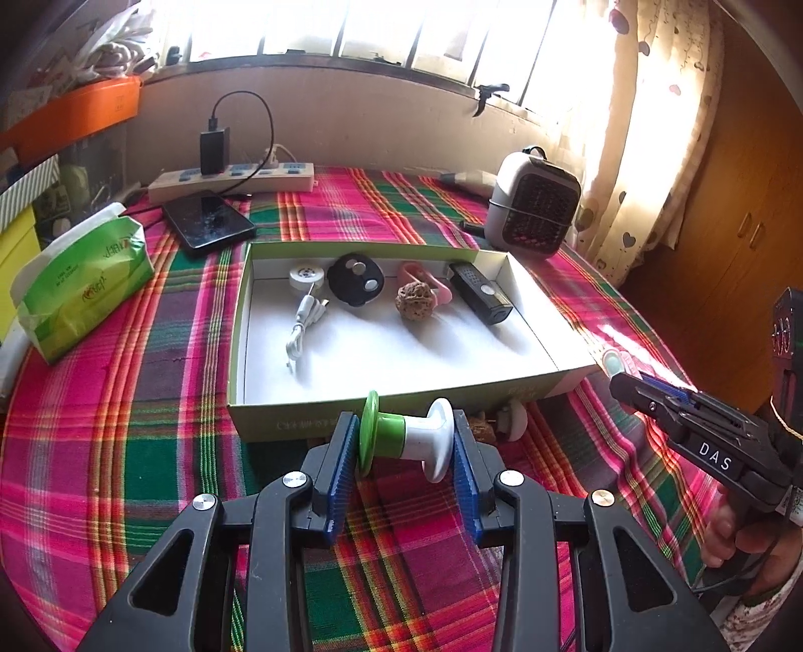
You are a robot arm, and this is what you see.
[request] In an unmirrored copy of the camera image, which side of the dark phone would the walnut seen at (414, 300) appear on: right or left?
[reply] right
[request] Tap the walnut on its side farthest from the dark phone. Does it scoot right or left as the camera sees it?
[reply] left
